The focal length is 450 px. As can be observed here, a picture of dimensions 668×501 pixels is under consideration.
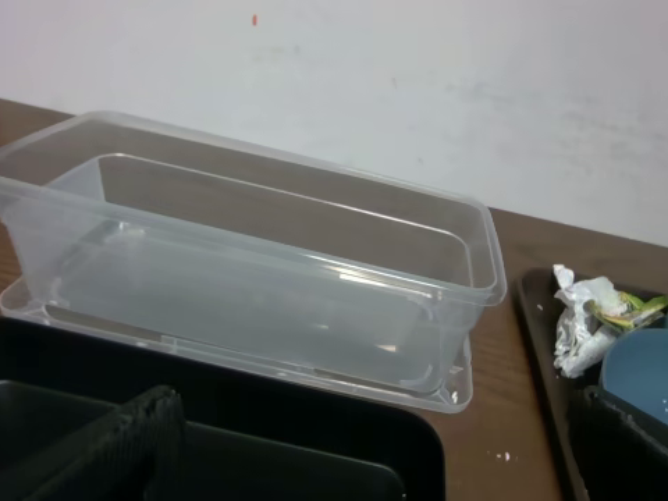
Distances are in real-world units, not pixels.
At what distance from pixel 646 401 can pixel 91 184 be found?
1.504ft

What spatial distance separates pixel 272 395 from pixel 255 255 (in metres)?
0.078

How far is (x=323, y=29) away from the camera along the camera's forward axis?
532 mm

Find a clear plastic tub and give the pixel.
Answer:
(234,279)

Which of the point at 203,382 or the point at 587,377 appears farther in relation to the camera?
the point at 587,377

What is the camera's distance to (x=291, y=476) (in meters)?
0.247

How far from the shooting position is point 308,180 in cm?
36.4

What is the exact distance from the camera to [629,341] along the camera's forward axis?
314 mm

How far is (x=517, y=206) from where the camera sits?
59.8 centimetres

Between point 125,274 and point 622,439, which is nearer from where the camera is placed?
point 622,439

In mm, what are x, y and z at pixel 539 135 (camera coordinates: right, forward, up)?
(259, 548, 145)

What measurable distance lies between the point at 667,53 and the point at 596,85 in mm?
80

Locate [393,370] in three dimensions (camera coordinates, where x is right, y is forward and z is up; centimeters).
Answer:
(4.0, 30.1, -8.1)

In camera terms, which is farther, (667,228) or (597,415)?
(667,228)

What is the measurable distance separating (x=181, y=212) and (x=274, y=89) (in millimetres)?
251

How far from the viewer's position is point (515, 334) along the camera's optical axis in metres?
0.379

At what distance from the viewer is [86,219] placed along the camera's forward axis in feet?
0.891

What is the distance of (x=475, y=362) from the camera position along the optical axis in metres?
0.344
